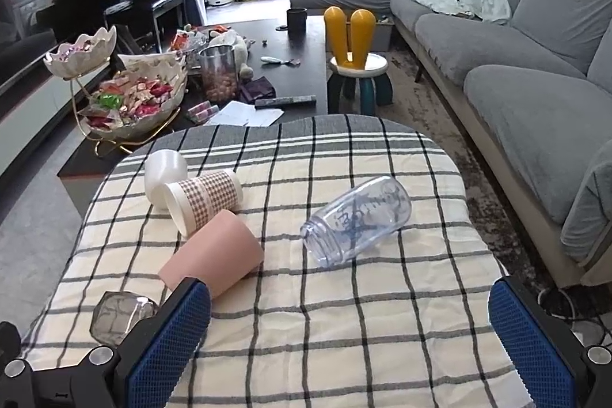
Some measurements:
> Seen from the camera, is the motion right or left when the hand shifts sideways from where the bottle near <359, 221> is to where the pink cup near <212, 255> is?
left
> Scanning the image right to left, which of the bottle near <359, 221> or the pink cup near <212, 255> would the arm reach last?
the pink cup
